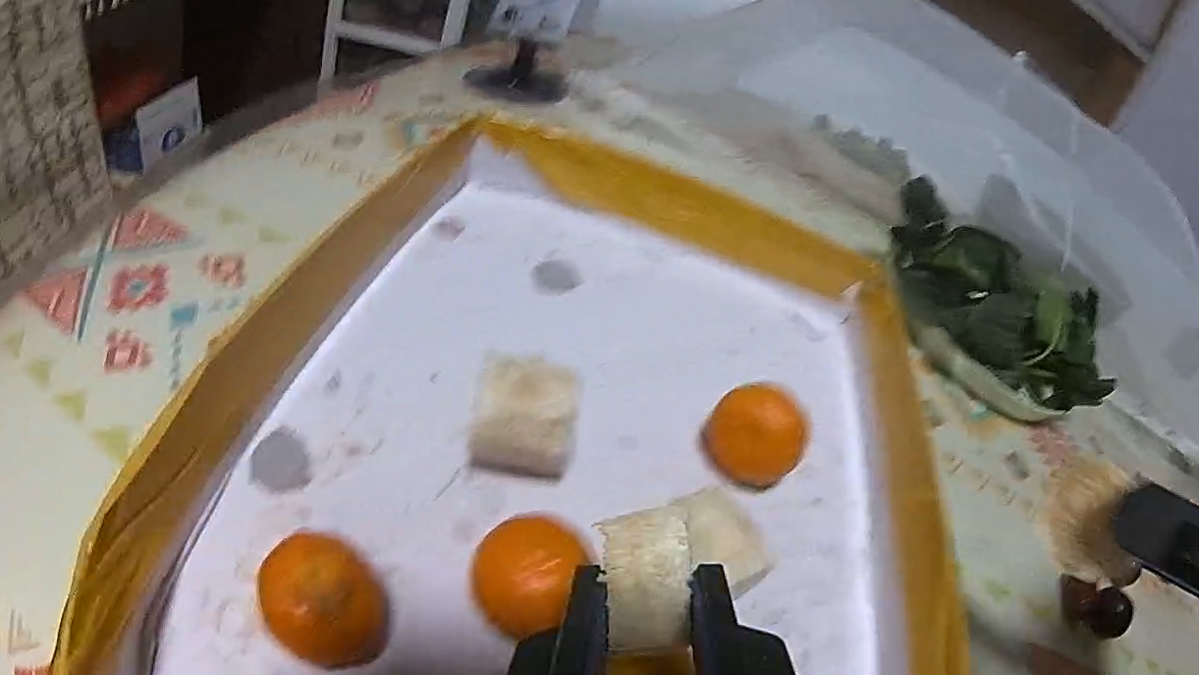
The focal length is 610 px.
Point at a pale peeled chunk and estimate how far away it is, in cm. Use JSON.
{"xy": [527, 401], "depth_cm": 16.9}
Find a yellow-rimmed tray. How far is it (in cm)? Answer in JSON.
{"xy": [162, 498], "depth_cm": 11.8}
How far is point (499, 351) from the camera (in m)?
0.223
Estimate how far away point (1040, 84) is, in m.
0.407
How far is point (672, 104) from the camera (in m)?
0.426
